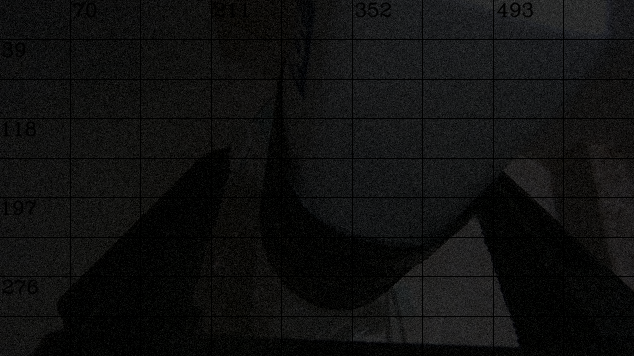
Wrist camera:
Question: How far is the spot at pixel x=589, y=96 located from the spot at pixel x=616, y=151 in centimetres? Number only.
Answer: 6.4

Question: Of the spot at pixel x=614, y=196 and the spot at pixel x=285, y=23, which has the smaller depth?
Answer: spot at pixel x=614, y=196

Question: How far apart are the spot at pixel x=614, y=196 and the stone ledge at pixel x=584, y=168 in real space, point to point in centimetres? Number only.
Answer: 3.6

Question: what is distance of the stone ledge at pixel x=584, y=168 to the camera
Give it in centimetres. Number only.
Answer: 28.9

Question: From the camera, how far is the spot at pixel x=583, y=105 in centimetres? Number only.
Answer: 28.7

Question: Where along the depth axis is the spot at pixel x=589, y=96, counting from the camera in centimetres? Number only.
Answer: 28.1

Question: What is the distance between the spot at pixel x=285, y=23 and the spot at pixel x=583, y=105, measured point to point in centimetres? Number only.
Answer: 31.9

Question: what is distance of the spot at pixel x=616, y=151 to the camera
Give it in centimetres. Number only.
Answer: 29.6

